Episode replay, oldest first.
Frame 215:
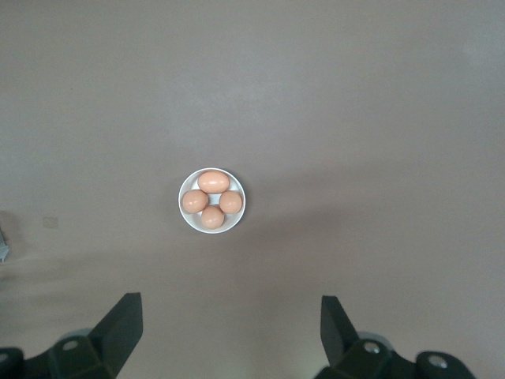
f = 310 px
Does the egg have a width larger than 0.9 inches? yes
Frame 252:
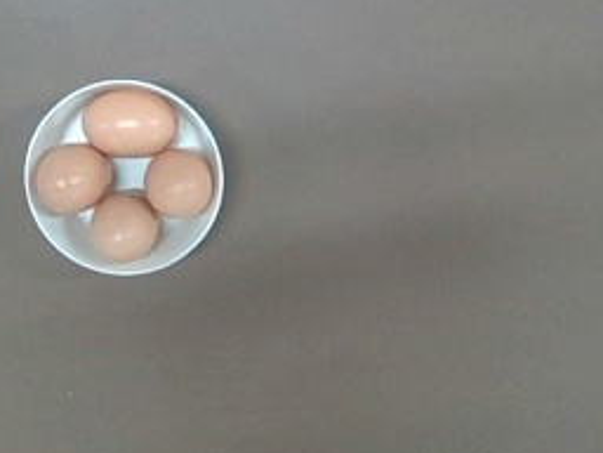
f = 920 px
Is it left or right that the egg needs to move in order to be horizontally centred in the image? right
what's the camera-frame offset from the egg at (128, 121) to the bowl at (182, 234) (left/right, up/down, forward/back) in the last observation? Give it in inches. 1.2 to the right / 2.7 down / 0.6 forward
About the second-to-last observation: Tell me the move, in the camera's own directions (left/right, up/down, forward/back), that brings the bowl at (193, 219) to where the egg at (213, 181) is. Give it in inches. 1.5 to the right / 2.6 up / 0.6 back
